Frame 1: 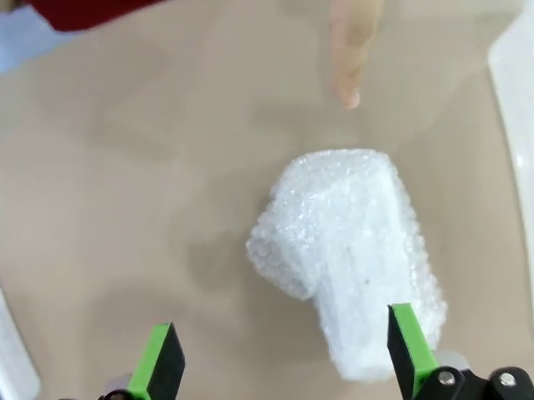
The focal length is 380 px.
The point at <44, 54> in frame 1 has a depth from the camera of 28.2 cm.
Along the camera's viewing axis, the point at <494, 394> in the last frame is 8.0 cm out.
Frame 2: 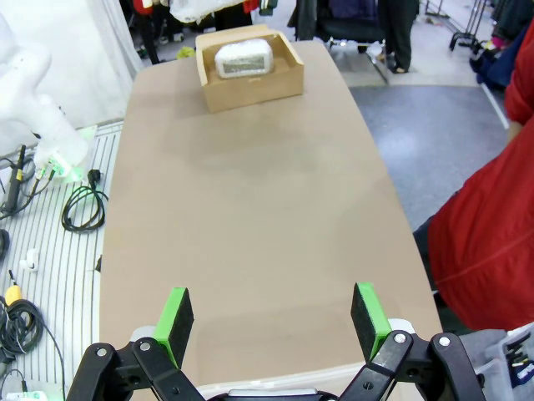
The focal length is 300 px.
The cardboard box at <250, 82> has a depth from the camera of 66.1 cm.
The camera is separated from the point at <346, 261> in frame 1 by 20.2 cm.
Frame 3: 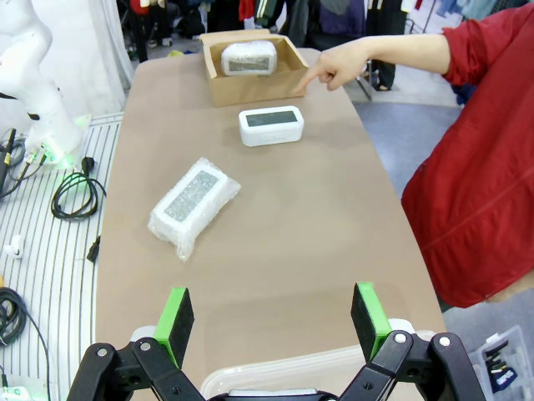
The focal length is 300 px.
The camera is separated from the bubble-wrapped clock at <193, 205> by 49.7 cm.
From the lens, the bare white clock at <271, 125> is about 62.6 cm away.
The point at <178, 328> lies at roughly 11.3 cm from the camera.
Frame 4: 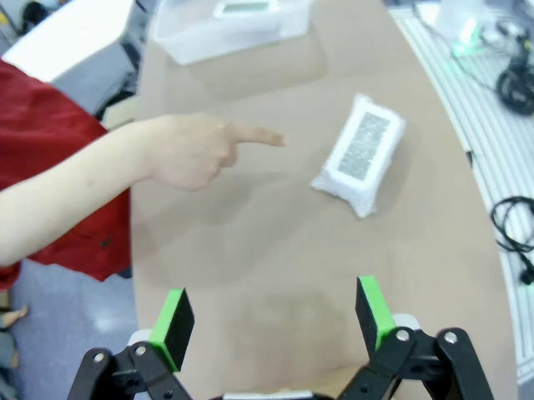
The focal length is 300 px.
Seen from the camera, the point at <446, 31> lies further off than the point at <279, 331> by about 24.6 cm.
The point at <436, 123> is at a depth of 46.2 cm.
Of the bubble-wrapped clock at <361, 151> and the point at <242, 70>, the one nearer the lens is the bubble-wrapped clock at <361, 151>.
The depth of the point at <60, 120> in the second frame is 71.9 cm.
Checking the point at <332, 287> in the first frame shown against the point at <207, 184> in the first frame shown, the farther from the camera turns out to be the point at <207, 184> in the first frame shown.
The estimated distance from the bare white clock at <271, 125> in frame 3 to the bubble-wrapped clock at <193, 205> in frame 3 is 25.0 cm.
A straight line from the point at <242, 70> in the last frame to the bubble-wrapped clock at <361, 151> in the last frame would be 31.2 cm long.
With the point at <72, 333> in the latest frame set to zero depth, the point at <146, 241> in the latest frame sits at -97.4 cm.
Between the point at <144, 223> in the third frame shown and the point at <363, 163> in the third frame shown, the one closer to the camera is the point at <144, 223> in the third frame shown.
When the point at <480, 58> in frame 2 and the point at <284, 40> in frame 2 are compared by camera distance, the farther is the point at <480, 58> in frame 2.
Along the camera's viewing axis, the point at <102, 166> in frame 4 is 27.5 cm out.
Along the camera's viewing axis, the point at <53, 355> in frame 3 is 48.6 cm out.
